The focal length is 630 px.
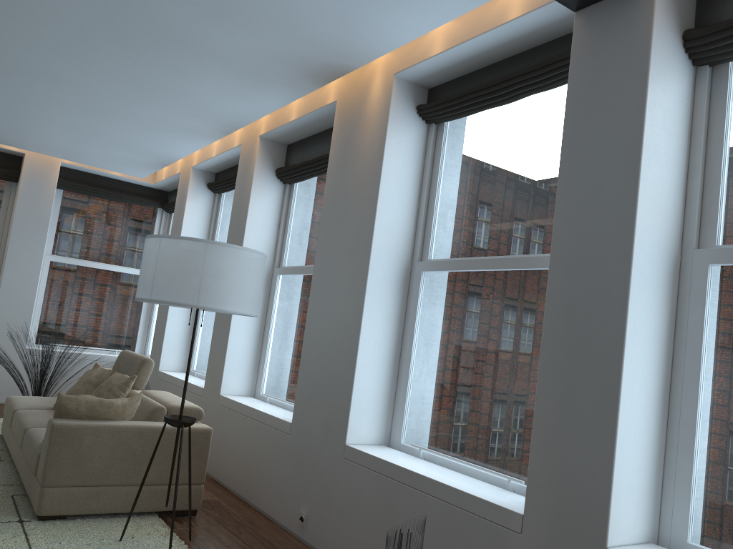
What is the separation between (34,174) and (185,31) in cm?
492

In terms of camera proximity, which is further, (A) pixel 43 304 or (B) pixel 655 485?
(A) pixel 43 304

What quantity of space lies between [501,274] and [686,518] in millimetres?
1462

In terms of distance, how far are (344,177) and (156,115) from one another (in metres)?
2.17

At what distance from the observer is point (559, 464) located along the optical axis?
254 cm

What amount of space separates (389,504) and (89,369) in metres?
3.96

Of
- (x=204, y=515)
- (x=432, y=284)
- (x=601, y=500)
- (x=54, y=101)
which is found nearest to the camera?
(x=601, y=500)

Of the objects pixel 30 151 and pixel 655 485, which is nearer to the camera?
pixel 655 485

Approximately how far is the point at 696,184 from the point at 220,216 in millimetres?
5589

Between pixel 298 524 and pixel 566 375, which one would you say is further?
pixel 298 524

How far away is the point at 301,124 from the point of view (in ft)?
17.2

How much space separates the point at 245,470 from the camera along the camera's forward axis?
4832 mm

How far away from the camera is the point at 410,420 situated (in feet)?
12.7

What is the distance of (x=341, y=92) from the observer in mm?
4578

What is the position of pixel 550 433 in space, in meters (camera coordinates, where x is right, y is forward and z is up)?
(0.75, 2.60, -0.65)

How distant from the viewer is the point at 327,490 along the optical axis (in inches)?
152

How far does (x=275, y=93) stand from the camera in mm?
4621

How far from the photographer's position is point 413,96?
4.12 meters

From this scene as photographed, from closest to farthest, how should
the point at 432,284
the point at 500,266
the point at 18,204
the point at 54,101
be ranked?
the point at 500,266 < the point at 432,284 < the point at 54,101 < the point at 18,204

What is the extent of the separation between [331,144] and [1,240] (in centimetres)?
539

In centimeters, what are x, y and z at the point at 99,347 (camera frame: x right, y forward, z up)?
(-355, 842, -97)

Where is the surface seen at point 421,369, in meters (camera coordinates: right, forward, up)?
(0.33, 3.85, -0.58)

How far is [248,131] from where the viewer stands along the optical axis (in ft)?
19.6
